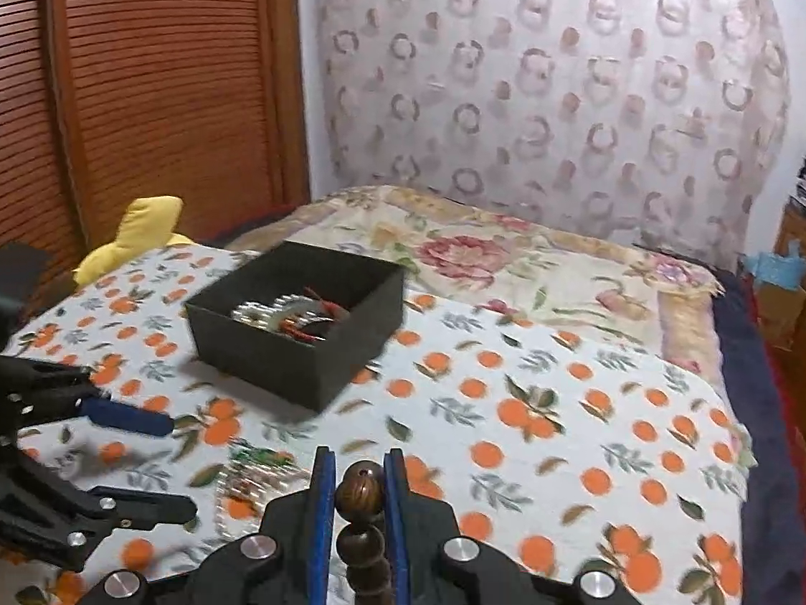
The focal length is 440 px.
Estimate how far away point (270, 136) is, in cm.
131.3
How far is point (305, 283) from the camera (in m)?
0.409
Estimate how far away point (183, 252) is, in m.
0.552
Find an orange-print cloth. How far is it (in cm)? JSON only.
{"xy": [570, 451], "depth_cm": 26.1}
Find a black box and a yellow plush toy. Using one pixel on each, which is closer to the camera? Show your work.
Black box: pixel (303, 373), depth ≈ 28.5 cm
Yellow plush toy: pixel (148, 224), depth ≈ 68.5 cm
Compare the depths: 28.5 < 68.5
Answer: black box
